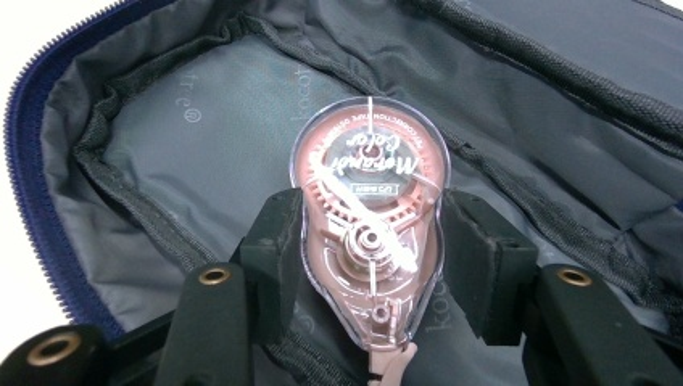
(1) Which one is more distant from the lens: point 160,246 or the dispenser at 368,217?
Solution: point 160,246
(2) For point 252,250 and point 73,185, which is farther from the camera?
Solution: point 73,185
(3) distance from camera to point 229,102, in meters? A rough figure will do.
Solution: 0.14
